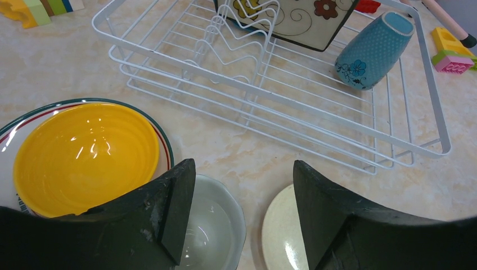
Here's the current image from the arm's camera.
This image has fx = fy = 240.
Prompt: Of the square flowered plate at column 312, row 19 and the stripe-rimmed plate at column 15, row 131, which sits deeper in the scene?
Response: The square flowered plate

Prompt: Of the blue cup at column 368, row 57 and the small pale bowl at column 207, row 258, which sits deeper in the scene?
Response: The blue cup

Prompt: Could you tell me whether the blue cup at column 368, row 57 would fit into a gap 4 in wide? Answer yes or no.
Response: Yes

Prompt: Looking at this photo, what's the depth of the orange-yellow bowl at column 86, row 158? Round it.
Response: 25 cm

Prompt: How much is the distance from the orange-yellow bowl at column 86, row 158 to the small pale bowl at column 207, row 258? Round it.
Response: 16 cm

